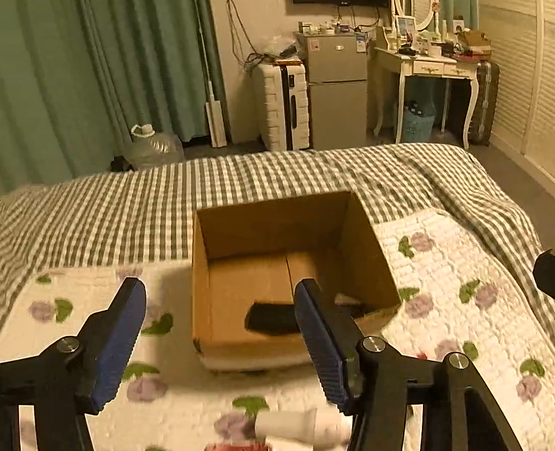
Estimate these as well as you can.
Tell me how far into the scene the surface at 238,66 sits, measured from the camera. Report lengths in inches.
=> 78.3 inches.
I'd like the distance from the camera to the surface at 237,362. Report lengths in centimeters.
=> 31.2 centimeters.
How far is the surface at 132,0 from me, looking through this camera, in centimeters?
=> 155.0 centimeters.
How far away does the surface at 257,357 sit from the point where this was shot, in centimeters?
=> 30.4 centimeters.
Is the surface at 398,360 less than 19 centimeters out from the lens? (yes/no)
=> Yes.
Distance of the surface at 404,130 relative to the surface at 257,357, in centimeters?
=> 208.4 centimeters.
